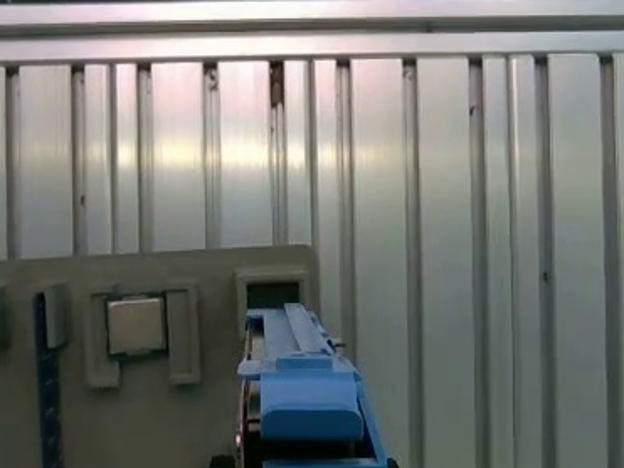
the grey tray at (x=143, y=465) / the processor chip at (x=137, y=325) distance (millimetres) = 84
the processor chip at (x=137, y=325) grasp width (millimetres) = 33
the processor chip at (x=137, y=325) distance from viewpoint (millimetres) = 382
